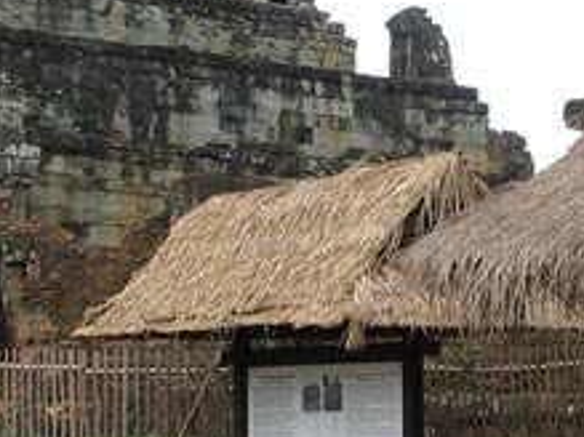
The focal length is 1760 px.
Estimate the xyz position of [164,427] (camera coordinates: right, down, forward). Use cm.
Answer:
(-94, 154, 1293)

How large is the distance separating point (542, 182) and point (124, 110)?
20146 mm

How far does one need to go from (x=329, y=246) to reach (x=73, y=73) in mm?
18667

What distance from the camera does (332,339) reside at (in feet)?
38.1

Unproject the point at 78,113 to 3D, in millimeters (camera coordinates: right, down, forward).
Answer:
(-3395, -1674, 28588)

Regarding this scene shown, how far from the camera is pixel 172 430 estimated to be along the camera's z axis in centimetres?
1298

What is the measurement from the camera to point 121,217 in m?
25.6

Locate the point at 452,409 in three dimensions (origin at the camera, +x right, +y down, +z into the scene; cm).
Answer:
(111, 132, 1212)

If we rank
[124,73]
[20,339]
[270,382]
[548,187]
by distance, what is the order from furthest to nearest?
[124,73] > [20,339] > [270,382] > [548,187]

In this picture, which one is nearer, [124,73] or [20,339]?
[20,339]

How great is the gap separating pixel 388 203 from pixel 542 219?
182 cm

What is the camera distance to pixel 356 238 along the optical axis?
10.5m

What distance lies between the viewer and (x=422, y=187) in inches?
411

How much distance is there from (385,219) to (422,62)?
23656 mm

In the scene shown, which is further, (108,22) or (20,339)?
(108,22)

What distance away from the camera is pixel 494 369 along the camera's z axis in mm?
11986

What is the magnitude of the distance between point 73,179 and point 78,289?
6.14 meters

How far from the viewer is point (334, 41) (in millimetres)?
34326

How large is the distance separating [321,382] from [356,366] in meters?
0.41

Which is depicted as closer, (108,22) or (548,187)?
(548,187)

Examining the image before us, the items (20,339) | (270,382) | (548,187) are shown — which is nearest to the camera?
(548,187)

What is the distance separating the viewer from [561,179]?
9295mm

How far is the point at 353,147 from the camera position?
31.0 meters
